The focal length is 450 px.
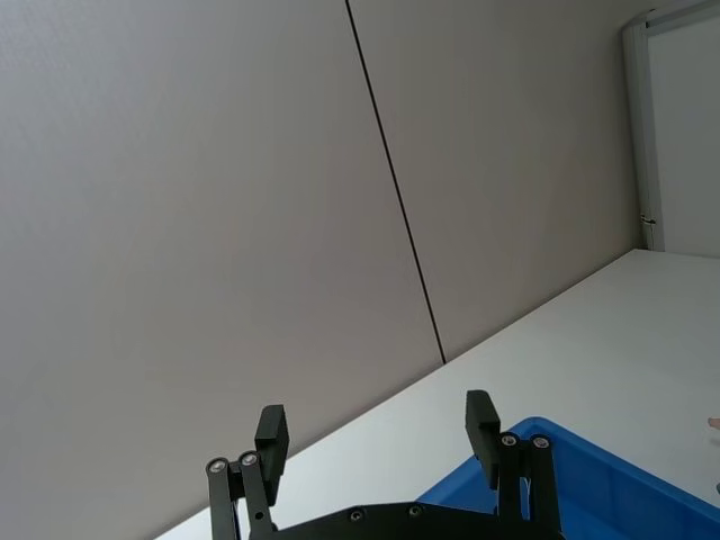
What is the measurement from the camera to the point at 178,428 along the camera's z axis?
1.534 ft

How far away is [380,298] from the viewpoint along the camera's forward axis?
0.560 metres

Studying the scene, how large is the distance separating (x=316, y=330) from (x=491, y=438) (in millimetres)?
383

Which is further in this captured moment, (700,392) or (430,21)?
(430,21)

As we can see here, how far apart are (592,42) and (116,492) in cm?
83.7

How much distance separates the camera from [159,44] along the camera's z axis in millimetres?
404

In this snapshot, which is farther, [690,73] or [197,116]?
[690,73]

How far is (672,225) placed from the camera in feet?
2.341

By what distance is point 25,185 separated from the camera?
376 mm

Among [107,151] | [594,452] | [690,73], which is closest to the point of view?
[594,452]

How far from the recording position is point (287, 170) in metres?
0.479

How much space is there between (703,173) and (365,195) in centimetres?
51.6

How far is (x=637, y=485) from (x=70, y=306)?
47.7 cm

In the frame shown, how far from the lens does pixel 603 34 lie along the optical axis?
0.655m

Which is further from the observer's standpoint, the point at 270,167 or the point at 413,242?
the point at 413,242

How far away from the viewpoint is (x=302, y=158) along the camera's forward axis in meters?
0.484

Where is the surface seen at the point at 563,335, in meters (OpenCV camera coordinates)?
(0.267, 0.095, 0.586)

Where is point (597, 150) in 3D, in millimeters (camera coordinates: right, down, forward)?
(372, -179, 694)

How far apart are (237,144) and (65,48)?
0.160 metres

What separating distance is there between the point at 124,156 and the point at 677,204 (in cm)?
77.3

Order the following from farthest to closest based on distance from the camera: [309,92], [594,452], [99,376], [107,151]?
1. [309,92]
2. [99,376]
3. [107,151]
4. [594,452]

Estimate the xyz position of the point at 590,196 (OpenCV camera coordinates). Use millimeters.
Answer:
(364, -108, 703)

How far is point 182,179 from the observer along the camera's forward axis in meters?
0.432
